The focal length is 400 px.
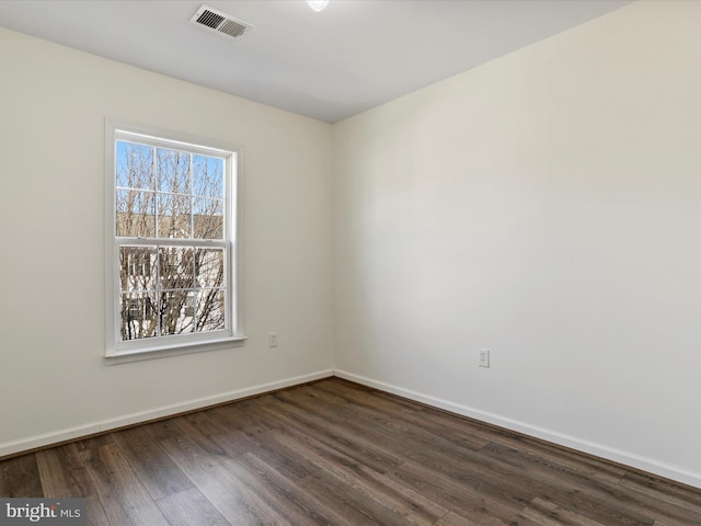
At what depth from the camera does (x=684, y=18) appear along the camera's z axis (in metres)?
2.13

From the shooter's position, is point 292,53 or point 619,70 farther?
point 292,53

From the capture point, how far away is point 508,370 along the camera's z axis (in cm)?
286

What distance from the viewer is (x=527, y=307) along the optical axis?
9.07 feet

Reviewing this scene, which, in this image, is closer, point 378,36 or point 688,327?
point 688,327

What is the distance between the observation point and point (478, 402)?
304 cm

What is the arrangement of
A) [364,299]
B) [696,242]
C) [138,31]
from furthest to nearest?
1. [364,299]
2. [138,31]
3. [696,242]

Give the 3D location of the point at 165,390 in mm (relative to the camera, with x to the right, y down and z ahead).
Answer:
(-1434, 991, 3117)

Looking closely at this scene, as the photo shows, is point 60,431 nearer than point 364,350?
Yes

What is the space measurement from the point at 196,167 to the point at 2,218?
136 centimetres

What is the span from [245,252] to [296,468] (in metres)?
1.91

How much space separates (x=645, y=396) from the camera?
7.44ft

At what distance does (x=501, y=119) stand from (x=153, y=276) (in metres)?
2.87

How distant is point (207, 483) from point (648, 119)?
315cm

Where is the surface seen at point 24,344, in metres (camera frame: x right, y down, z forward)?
(-2.06, 0.52, 2.53)

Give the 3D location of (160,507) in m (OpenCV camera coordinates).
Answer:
(-0.92, 1.18, 1.94)

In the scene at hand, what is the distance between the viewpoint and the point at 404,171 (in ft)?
11.7

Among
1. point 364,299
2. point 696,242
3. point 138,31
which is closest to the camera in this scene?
point 696,242

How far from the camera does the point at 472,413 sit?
305cm

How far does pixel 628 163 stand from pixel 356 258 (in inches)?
92.9

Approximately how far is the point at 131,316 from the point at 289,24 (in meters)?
2.34

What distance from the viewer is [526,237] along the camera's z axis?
277 centimetres

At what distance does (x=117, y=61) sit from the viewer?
9.49 feet
